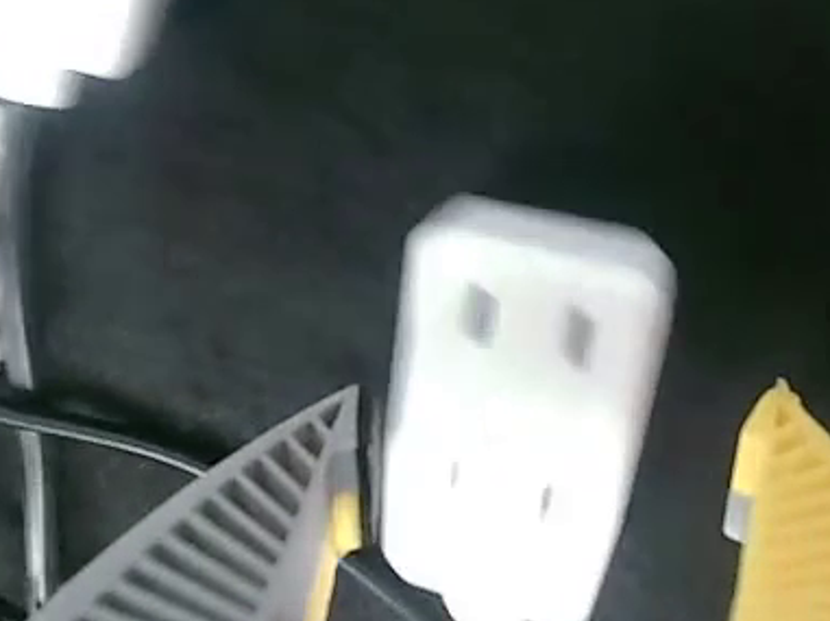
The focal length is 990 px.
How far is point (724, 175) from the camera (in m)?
0.13
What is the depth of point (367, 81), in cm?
14.3
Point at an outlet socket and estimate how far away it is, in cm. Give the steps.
Position in the image: (508, 454)
Edge pixels: (389, 400), (641, 448)
Size in the image = √((641 - 389)² + (448 - 400)²) = 257 px
Actual size ≈ 3.3 cm
Depth = focal length × actual size / size in the image = 990 × 3.3 / 257 = 12.7 cm
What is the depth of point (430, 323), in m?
0.13
